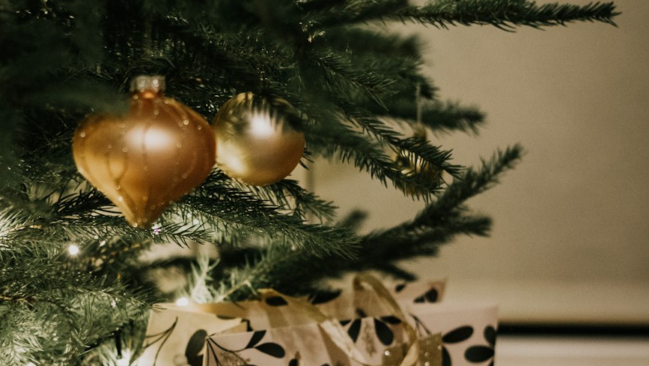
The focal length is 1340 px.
The point at (432, 355) sits deeper in the scene than the gold ornament at tree edge seen at (145, 151), by 333 mm.
The camera is separated from the point at (138, 160) by 752 mm.
As the crow flies, the point at (37, 293) to the gold ornament at tree edge seen at (145, 151) is 170 mm.
The distance between the lens and the point at (14, 262) is 866 mm.
From where the picture was taken, the point at (37, 293) is about 874 mm away.
The 3D distance between the point at (14, 262) and the point at (432, 355) comes to 373 mm.
